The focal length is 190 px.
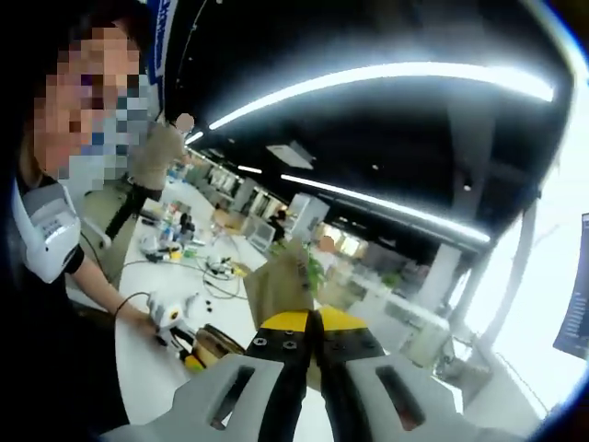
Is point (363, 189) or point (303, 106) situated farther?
point (363, 189)

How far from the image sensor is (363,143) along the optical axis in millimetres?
2962

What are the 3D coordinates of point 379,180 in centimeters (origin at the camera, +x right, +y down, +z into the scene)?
(142.6, -81.0, 380.0)

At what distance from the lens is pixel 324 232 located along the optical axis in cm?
554.2

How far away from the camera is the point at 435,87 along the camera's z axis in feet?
4.311

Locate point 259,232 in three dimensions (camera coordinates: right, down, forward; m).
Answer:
(-0.989, 0.240, 3.770)

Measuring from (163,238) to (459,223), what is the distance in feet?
14.789

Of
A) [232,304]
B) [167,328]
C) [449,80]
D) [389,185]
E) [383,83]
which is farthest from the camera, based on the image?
[389,185]

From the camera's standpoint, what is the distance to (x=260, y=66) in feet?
7.124

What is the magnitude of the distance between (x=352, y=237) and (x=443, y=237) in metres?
2.709

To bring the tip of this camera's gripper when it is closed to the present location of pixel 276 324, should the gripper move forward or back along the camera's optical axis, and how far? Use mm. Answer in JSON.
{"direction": "back", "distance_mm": 38}

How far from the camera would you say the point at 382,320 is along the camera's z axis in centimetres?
110.5

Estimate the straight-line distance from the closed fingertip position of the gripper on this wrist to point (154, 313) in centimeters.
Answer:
41.6

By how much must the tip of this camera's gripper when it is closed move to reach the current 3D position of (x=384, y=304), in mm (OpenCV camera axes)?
(1234, 1360, 2791)

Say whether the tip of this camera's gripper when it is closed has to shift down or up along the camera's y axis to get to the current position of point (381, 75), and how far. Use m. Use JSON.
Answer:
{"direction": "up", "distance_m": 1.298}

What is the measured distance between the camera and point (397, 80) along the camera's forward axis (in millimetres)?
1525

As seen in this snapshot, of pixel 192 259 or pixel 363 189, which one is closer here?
pixel 192 259

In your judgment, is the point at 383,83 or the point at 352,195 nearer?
the point at 383,83

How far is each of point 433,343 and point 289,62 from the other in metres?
4.168

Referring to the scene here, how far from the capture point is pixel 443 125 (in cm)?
170.8

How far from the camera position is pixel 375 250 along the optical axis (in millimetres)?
5293

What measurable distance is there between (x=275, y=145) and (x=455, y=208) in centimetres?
411.7

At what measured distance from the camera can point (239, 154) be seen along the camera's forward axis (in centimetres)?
576.0

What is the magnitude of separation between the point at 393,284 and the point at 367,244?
1.764 meters

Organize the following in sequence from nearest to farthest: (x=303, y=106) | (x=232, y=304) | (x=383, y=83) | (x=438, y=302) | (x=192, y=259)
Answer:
(x=232, y=304)
(x=192, y=259)
(x=383, y=83)
(x=303, y=106)
(x=438, y=302)

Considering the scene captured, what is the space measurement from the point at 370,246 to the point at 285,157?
10.936 feet

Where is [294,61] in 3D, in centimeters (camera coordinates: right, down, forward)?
(-20.8, -203.7, 188.6)
